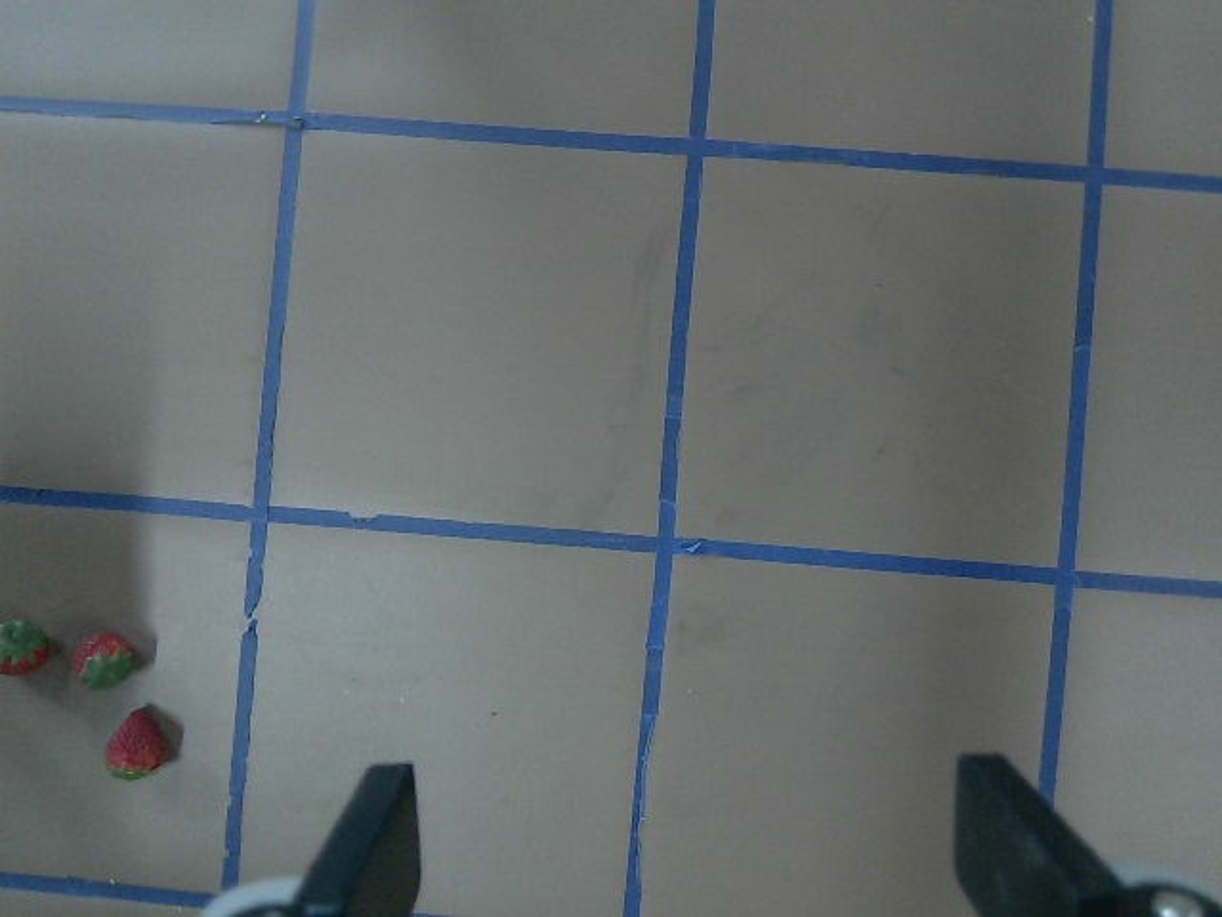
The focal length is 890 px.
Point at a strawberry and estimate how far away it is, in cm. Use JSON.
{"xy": [23, 640], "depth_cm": 51.8}
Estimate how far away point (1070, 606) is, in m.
0.522
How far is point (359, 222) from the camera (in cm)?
53.1
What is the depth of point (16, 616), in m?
0.538
